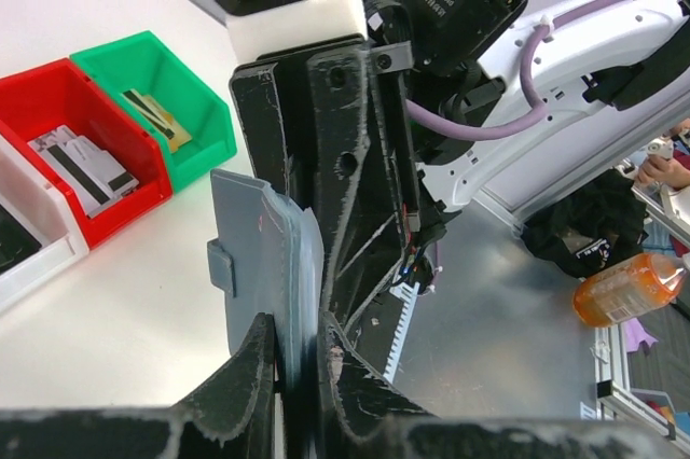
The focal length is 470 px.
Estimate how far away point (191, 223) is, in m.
0.568
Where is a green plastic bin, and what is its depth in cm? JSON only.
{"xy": [129, 64], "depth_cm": 57.6}
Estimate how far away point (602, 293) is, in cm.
82.7
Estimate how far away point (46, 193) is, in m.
0.423
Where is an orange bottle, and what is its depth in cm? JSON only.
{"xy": [634, 288], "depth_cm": 77.7}
